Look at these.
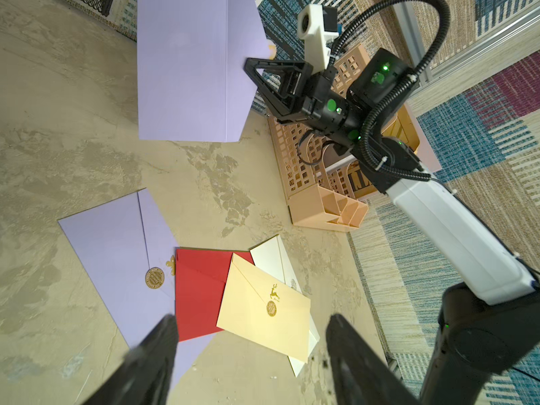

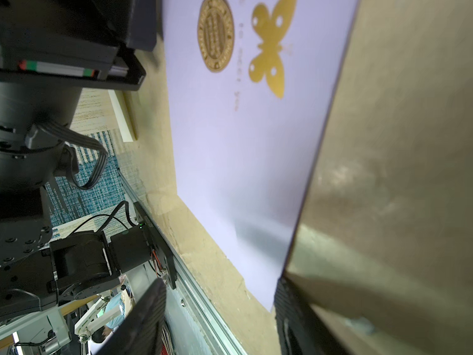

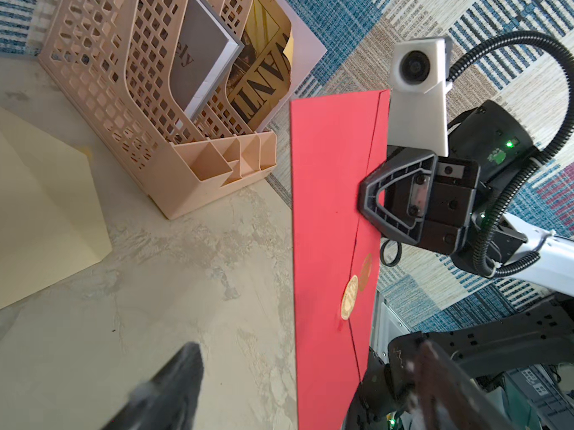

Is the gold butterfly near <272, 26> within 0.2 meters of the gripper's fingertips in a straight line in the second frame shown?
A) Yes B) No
A)

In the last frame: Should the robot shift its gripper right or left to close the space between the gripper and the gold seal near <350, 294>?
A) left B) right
B)

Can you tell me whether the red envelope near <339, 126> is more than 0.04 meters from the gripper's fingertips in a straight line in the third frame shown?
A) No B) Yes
B)

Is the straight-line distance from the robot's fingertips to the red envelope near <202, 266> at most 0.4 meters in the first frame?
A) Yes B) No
A)

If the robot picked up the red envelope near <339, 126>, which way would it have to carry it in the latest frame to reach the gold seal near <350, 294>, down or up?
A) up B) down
B)

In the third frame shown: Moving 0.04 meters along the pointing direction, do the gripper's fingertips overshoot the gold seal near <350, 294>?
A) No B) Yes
A)

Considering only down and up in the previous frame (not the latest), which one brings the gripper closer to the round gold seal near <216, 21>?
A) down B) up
B)

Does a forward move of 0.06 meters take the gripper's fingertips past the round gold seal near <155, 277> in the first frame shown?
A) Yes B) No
B)

